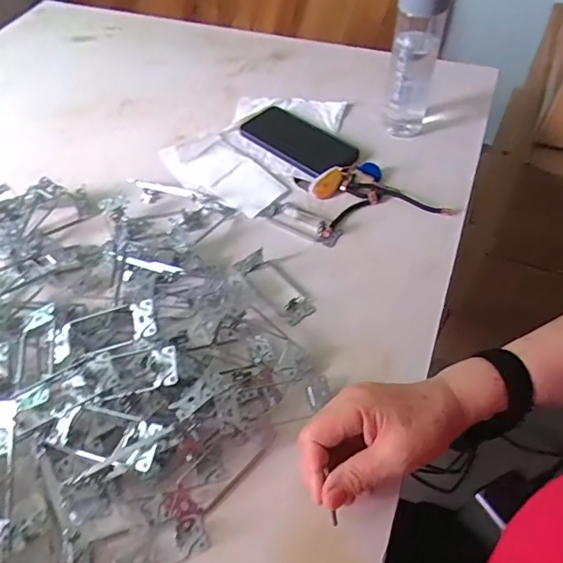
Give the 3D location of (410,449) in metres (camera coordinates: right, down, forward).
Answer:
(0.094, 0.123, 0.354)

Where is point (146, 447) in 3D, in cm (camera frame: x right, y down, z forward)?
(-10.3, 12.6, 36.6)

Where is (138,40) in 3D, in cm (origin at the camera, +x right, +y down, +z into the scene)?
(-23.9, -40.2, 81.4)

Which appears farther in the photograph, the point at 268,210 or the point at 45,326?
the point at 268,210

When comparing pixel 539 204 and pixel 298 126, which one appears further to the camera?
pixel 539 204

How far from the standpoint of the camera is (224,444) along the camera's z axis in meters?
0.417

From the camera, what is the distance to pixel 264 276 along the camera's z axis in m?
0.532

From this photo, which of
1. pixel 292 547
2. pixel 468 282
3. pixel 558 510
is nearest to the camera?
pixel 558 510

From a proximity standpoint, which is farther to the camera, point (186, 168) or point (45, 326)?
point (186, 168)

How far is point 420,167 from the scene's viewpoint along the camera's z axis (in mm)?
688

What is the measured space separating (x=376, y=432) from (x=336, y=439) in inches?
1.22

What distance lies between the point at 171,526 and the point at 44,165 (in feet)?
1.851

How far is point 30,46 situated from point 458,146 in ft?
2.373

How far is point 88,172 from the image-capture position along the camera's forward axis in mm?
700

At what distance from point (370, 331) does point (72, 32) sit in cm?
75.3

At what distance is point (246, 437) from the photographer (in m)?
0.420

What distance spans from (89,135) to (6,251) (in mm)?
238

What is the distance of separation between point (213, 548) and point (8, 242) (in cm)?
40.2

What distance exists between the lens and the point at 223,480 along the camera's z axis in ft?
1.323

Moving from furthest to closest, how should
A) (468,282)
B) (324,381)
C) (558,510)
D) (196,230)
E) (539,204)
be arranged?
1. (468,282)
2. (539,204)
3. (196,230)
4. (324,381)
5. (558,510)

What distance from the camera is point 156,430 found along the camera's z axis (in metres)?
0.367

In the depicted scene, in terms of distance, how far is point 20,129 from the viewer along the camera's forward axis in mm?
727

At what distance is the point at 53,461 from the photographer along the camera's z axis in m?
0.390
